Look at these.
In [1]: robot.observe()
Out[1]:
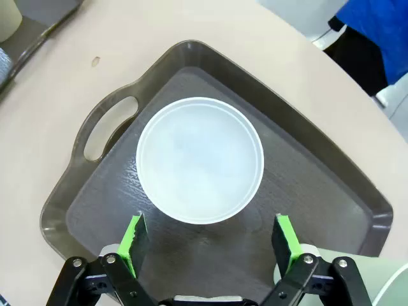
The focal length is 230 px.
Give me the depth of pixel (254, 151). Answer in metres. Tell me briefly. Roughly 0.213 m from the viewpoint.
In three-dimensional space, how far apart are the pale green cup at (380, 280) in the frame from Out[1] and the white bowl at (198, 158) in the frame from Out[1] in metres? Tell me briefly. Around 0.201 m.
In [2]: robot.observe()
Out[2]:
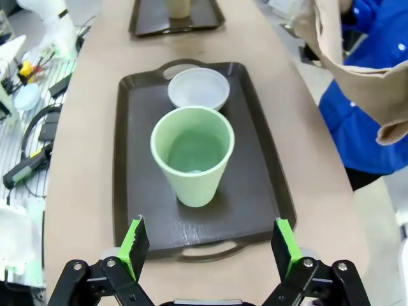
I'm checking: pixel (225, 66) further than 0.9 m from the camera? no
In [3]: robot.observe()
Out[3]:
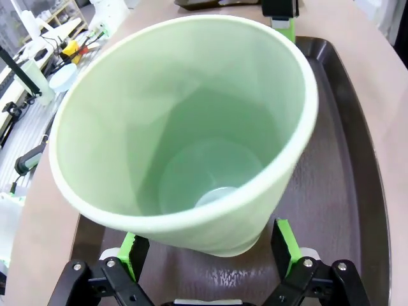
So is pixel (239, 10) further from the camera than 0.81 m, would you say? no
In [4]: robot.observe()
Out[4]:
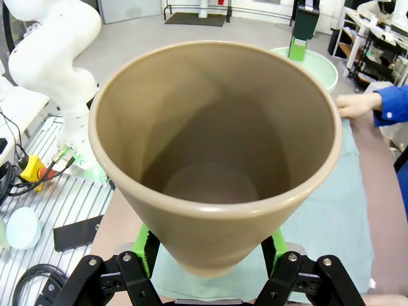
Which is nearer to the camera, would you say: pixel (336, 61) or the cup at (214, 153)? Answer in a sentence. The cup at (214, 153) is closest.
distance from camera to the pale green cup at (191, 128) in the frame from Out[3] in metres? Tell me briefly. Somewhere near 0.145 m.
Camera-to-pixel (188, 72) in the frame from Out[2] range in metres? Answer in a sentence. I'd say 0.441 m.
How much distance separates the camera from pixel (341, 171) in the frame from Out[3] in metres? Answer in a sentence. I'd estimate 0.202 m.
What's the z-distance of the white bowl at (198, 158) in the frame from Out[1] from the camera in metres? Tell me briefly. Depth: 0.245 m.
